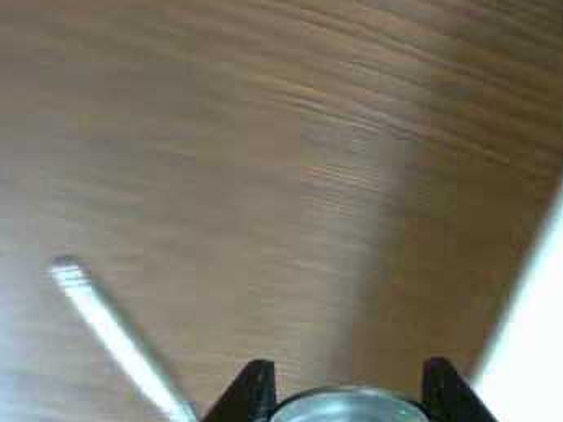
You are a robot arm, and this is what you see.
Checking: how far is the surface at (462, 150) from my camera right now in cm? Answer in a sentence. The surface at (462, 150) has a depth from the camera of 18.1 cm.
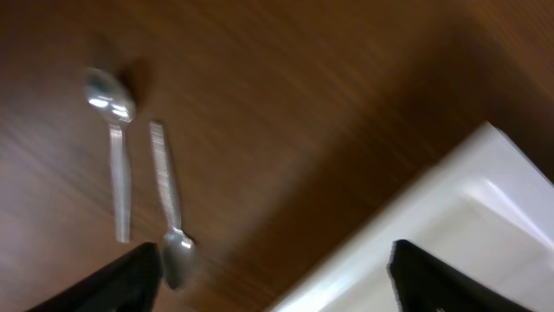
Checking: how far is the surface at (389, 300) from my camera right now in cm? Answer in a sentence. The surface at (389, 300) has a depth from the camera of 23.8 cm.
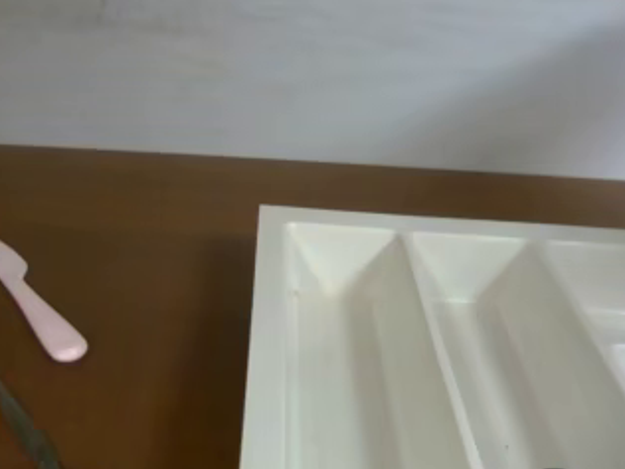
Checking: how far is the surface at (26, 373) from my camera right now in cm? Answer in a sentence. The surface at (26, 373) has a depth from the camera of 33.8 cm.
